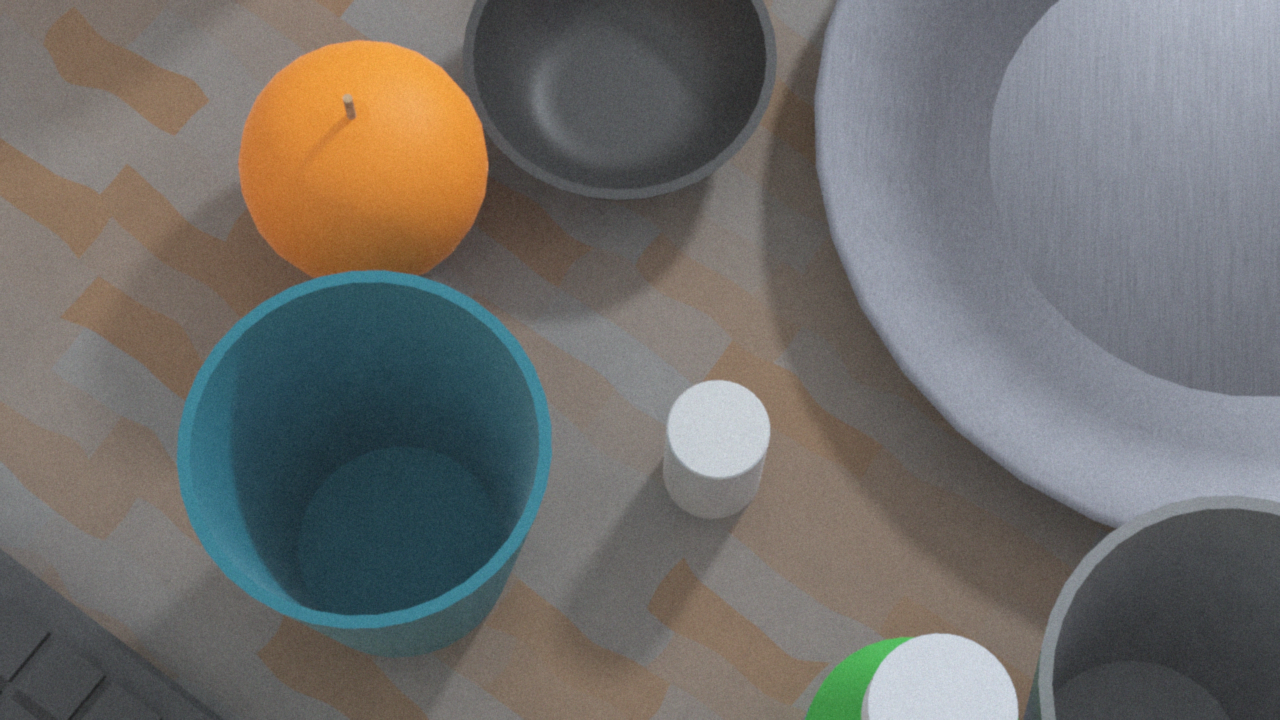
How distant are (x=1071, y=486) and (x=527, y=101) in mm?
190

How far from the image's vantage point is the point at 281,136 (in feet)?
1.912

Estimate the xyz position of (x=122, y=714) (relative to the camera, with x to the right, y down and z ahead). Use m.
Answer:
(-0.133, 0.091, 0.573)

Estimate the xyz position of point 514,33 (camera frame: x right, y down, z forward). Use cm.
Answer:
(-3.6, -9.4, 64.3)

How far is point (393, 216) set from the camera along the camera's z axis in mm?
582

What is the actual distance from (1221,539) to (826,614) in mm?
123

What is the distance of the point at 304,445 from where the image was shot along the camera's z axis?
0.585 m

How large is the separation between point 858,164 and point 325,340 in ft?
0.543

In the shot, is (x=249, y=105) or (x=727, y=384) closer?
(x=727, y=384)

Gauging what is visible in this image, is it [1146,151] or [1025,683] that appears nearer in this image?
[1025,683]

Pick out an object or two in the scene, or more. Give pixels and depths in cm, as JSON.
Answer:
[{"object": "cup", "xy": [367, 458], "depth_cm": 61.0}]

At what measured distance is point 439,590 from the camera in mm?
598

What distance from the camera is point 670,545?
607 millimetres

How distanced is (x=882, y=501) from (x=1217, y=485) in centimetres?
9.0

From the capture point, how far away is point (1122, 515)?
1.930ft

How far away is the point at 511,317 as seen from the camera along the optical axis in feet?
2.062

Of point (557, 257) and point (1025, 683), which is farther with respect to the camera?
point (557, 257)

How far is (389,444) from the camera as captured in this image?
609mm
